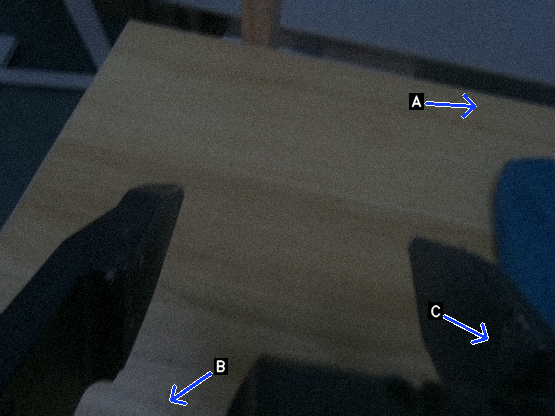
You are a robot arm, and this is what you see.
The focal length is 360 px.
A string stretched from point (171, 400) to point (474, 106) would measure 242 mm.
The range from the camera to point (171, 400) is 150 mm.
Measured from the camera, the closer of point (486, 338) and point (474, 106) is point (486, 338).
